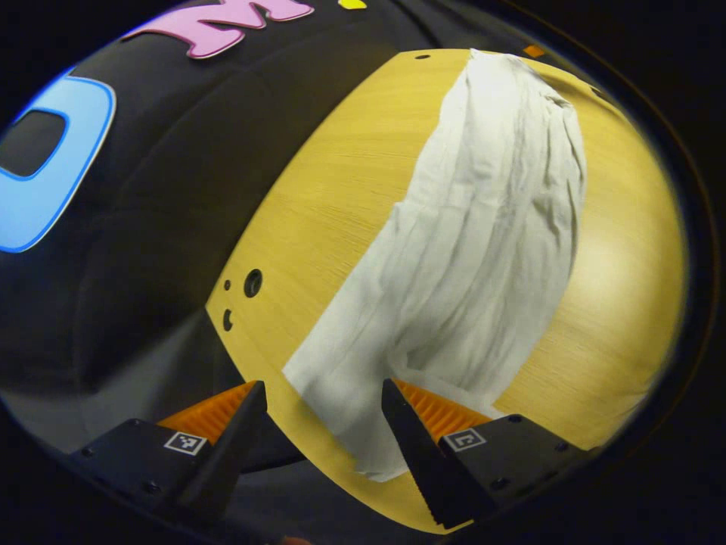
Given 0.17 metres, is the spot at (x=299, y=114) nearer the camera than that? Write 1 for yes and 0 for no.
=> 0
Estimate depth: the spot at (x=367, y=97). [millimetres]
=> Around 435 millimetres.
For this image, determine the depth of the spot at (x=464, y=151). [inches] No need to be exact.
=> Around 10 inches.
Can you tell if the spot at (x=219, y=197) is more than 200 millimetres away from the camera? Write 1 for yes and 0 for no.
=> 1
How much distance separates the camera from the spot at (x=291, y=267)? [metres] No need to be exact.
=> Around 0.34 metres.
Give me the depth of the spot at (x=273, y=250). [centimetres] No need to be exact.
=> Around 38 centimetres.
